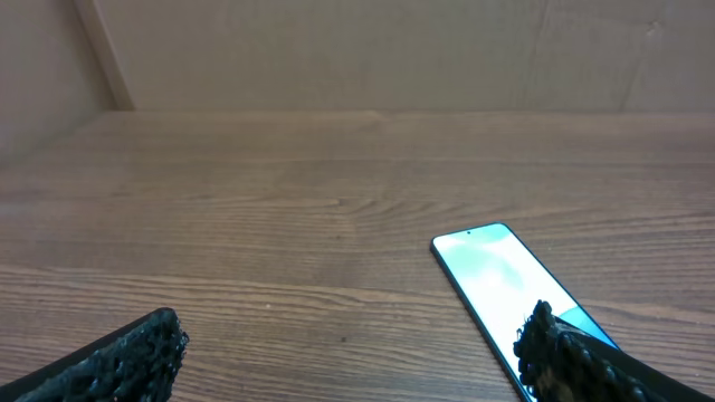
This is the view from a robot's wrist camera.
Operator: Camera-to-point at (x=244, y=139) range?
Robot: Somewhere near 531mm.
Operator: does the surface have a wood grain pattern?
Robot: Yes, it has a visible brown wood grain.
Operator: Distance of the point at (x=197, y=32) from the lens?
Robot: Close to 559mm.
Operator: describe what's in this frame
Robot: A smartphone with a lit pale blue-green screen lies on a brown wood-grain surface, with two dark textured gripper fingers at the bottom corners and a plain tan wall behind.
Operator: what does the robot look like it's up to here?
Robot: handling a smartphone
